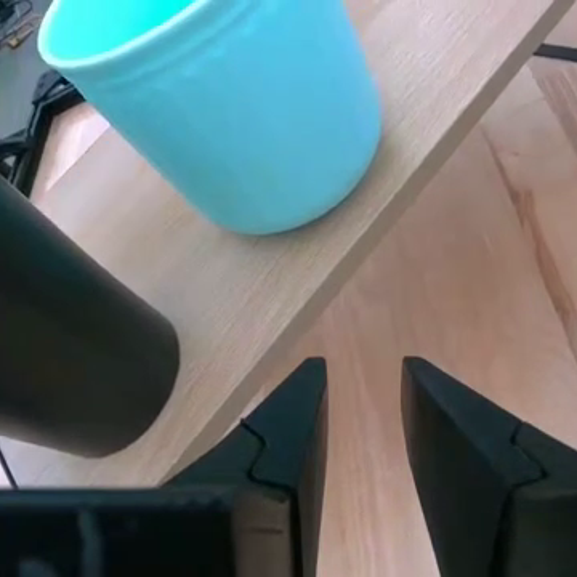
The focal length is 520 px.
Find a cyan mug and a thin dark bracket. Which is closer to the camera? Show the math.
Cyan mug: pixel (226, 80), depth ≈ 13.3 cm
Thin dark bracket: pixel (564, 53), depth ≈ 38.3 cm
Compare the depths: 13.3 < 38.3
Answer: cyan mug
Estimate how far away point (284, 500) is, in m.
0.054
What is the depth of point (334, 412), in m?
0.317
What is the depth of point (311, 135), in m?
0.159
